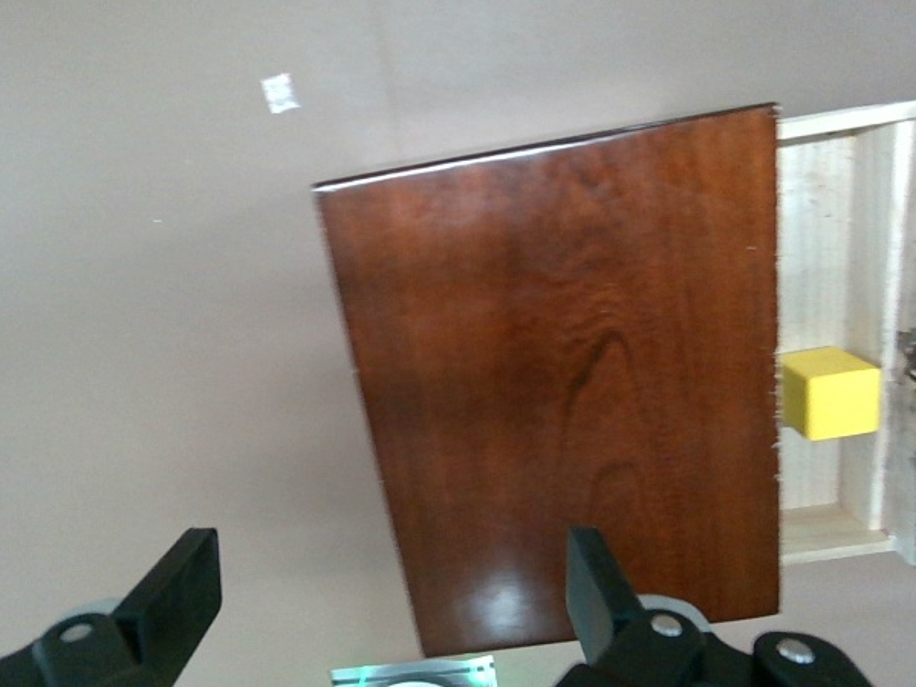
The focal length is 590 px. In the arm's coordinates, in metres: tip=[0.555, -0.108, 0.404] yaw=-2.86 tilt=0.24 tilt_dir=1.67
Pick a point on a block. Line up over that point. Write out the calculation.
Block: pixel (832, 389)
Going straight down, the gripper lands at: (427, 324)
Error right in the picture ≈ 0.269 m
Error up in the picture ≈ -0.060 m
Picture right, in the arm's axes = (cos(yaw), sin(yaw)) = (cos(-2.86), sin(-2.86)) = (-0.961, -0.278)
Picture up, in the arm's axes = (-sin(yaw), cos(yaw)) = (0.278, -0.961)
Move = error right × picture right + error up × picture up = 0.269 × (-0.961, -0.278) + (-0.060) × (0.278, -0.961) = (-0.275, -0.017) m
Goal = tip + move = (0.555, -0.108) + (-0.275, -0.017) = (0.280, -0.125) m
Length of the move = √((-0.275)² + (-0.017)²) = 0.276 m
Lined up before the move (within 0.02 m)? 0.276 ≥ 0.02, so no
